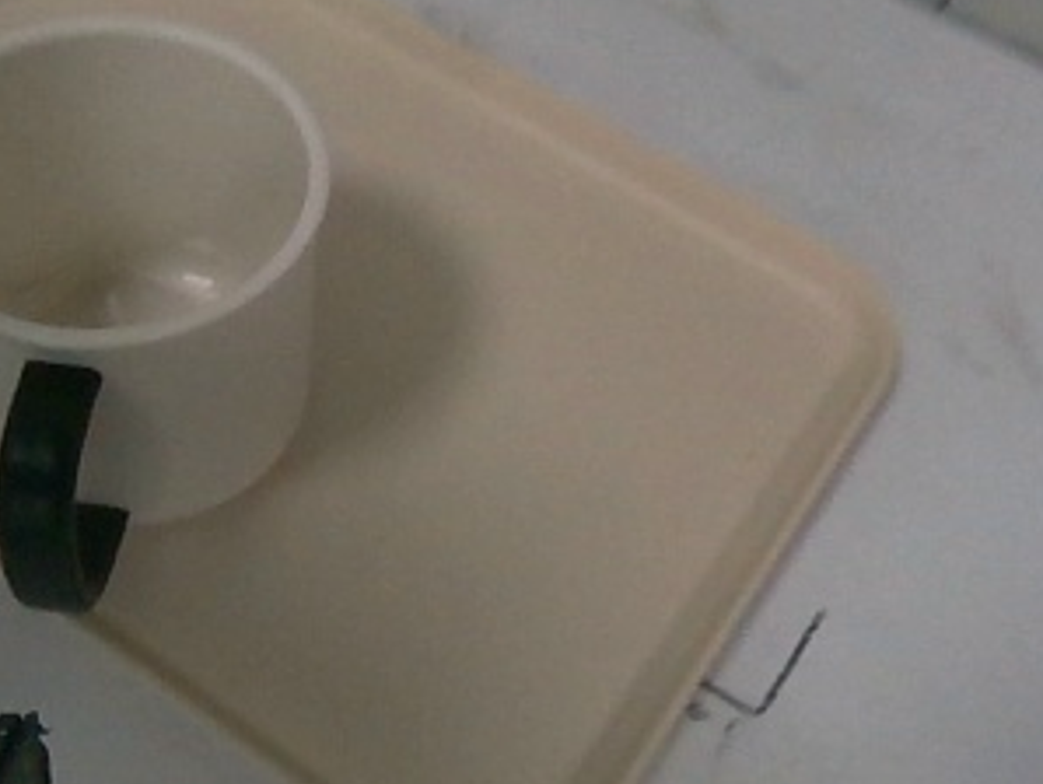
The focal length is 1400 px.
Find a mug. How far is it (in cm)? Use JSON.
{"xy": [103, 190], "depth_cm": 36.3}
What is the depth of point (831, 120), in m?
0.462
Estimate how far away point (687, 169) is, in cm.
42.5
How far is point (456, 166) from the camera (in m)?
0.430
